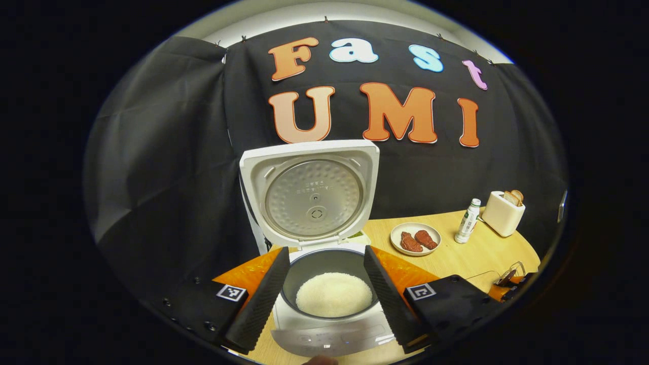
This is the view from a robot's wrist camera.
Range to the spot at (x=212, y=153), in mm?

644 mm

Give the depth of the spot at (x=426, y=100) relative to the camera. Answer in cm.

51.4 cm

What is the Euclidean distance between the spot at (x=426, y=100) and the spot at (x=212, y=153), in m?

1.031 m

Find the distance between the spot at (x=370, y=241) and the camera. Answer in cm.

55.3 cm

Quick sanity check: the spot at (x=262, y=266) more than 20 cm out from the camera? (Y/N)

N

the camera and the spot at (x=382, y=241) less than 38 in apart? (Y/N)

Y

